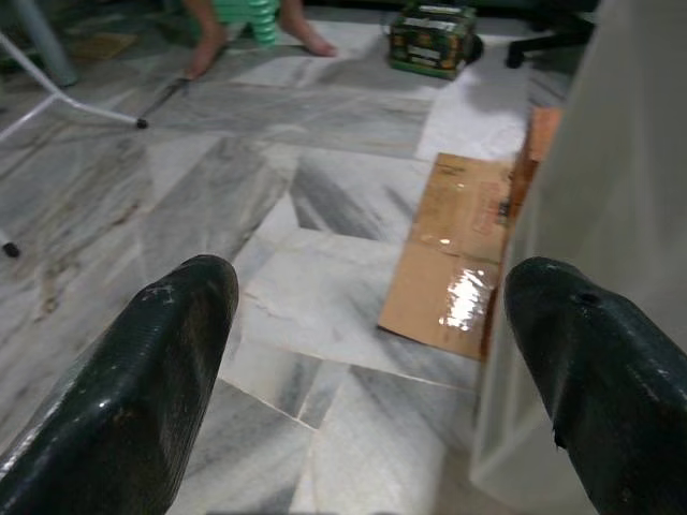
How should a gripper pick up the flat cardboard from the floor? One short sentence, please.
Pinch it gently by a free edge and lift slowly so it doesn't bend or tear.
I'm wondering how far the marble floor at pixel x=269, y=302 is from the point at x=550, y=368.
90.5 cm
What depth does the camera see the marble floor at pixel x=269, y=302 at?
95.8 cm
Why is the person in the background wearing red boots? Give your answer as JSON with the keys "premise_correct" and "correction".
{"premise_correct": false, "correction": "The person in the background is not wearing boots; their feet are bare."}
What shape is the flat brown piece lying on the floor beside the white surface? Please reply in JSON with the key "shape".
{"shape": "rectangular"}
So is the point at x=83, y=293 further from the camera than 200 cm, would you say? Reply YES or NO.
NO
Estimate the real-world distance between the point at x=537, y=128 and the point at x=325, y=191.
53.5 cm
